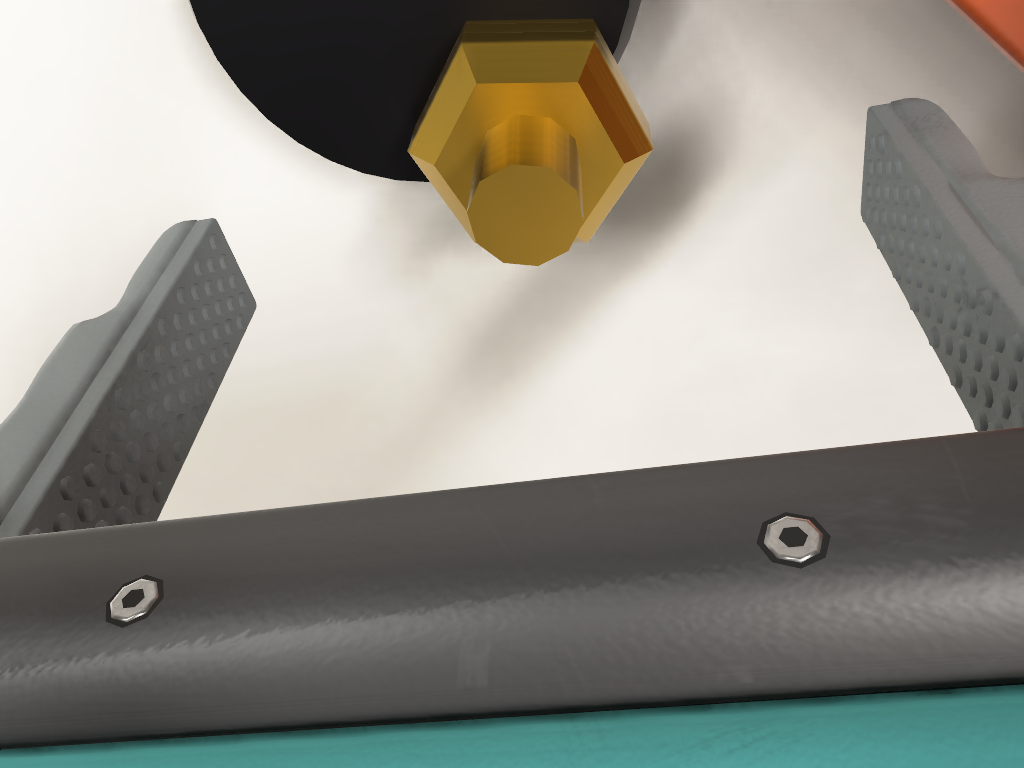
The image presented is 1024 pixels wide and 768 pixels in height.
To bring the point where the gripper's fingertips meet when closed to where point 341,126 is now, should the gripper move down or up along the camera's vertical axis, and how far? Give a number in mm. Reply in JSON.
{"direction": "up", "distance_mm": 24}

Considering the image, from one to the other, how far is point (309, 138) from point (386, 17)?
0.101ft

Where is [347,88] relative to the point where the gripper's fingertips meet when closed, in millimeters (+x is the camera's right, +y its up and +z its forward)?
(-37, 30, 22)

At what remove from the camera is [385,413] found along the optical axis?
25.1cm

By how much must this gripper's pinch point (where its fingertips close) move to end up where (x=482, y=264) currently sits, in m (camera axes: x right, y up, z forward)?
(-0.011, 0.001, 0.066)

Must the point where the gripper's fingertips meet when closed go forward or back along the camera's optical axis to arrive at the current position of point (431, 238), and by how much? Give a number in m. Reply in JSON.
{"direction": "forward", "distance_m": 0.062}

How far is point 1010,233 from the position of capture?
10.1cm

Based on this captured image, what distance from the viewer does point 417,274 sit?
0.219 meters

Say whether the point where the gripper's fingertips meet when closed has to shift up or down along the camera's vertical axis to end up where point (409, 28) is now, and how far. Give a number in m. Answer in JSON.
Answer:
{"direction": "up", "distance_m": 0.039}

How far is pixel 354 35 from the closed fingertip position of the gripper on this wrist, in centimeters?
5.3

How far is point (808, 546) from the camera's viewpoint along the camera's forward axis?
0.058 meters

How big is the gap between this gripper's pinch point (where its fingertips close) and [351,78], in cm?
5.2

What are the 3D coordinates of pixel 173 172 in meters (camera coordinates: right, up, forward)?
(-0.081, 0.050, 0.203)

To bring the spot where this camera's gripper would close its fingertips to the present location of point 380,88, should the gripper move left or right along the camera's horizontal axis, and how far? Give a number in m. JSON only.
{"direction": "left", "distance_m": 0.030}

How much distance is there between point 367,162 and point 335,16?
3.0 cm

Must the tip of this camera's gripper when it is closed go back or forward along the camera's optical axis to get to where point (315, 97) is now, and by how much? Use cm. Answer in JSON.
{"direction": "forward", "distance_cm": 2.3}

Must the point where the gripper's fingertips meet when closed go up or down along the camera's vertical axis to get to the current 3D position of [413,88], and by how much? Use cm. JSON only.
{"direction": "up", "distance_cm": 3.0}

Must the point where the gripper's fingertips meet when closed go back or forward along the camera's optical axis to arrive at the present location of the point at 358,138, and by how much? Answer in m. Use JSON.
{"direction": "forward", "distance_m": 0.029}

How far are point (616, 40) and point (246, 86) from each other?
0.074 metres

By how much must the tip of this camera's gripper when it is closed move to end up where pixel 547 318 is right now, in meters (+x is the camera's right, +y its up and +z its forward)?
(0.006, -0.012, 0.076)
